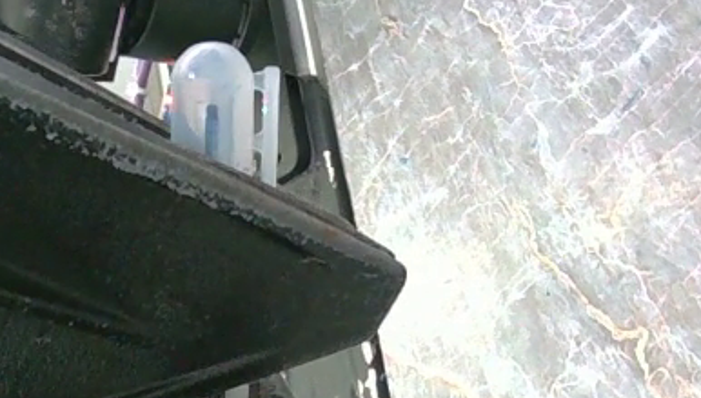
Input: the depth at the spot at pixel (338, 275)?
Output: 109 mm
Input: Depth comparison between the spot at pixel (227, 9) and the spot at pixel (209, 169): which is farther?
Output: The spot at pixel (227, 9)
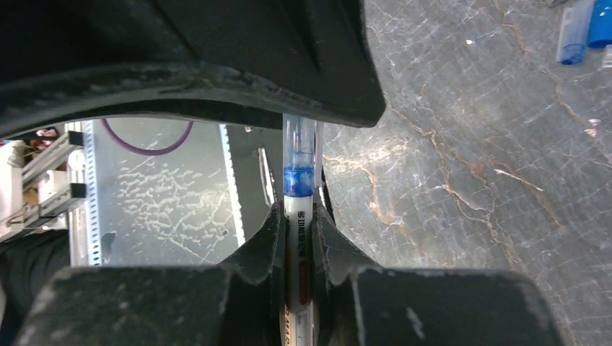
Input: the depth at the spot at pixel (220, 240)?
Output: 396 mm
Input: Depth comparison between the spot at pixel (517, 75) and the spot at pixel (172, 18): which is farther?
Output: The spot at pixel (517, 75)
